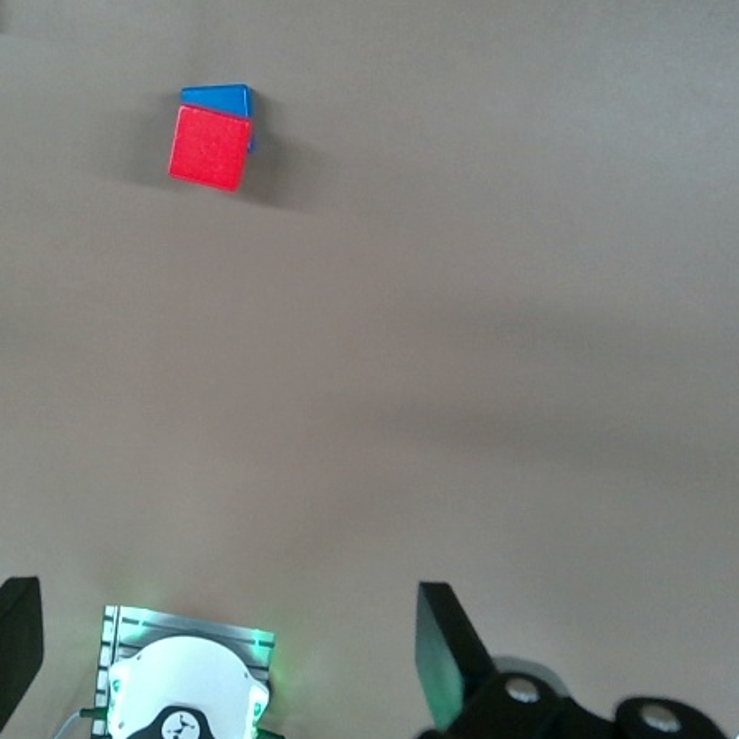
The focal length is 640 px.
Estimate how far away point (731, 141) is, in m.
0.518
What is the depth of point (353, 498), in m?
0.655
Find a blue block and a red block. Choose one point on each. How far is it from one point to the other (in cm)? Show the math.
Blue block: at (216, 98), depth ≈ 47.3 cm
Red block: at (210, 149), depth ≈ 44.2 cm
Difference in the image plane ≈ 4.9 cm
Depth difference = 47.3 - 44.2 = 3.1 cm
Distance = sqrt(difference in the image plane^2 + depth difference^2) = sqrt(4.9^2 + 3.1^2) = 5.8 cm
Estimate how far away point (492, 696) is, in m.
0.104
